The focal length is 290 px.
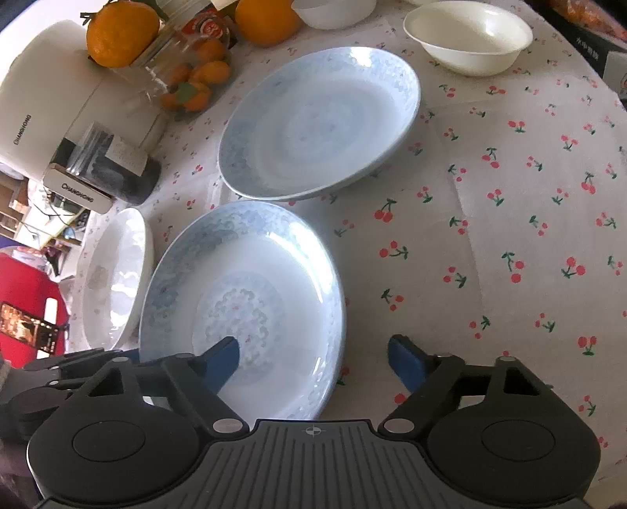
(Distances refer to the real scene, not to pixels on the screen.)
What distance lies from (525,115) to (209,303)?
291 mm

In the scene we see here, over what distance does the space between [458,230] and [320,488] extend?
0.161 metres

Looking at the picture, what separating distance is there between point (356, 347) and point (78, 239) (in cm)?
158.9

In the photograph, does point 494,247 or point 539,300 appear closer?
point 539,300

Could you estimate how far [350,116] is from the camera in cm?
21.6

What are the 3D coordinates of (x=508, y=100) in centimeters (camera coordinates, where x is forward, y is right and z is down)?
(16.6, 15.6, -13.7)

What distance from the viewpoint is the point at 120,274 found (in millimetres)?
309

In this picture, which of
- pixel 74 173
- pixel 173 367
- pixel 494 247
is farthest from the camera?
pixel 74 173

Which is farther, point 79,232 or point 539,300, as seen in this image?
point 79,232

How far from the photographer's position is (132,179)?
0.306m

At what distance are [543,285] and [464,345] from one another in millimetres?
60

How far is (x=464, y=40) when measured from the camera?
0.199 meters

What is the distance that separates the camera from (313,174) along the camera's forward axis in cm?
21.5

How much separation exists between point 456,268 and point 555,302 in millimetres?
66

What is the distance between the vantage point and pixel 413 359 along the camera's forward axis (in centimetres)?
10.6

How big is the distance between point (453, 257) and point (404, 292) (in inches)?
1.44

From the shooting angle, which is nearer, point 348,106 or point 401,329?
point 401,329

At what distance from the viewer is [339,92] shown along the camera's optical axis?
0.752ft

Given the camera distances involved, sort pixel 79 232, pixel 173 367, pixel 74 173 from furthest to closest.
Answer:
1. pixel 79 232
2. pixel 74 173
3. pixel 173 367

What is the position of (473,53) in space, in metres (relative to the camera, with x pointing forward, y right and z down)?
(0.143, 0.115, -0.156)

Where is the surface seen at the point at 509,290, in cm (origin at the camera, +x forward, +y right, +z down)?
(13.8, 11.0, 1.1)

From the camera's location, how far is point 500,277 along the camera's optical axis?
0.468 feet

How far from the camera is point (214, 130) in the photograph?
30.2 centimetres
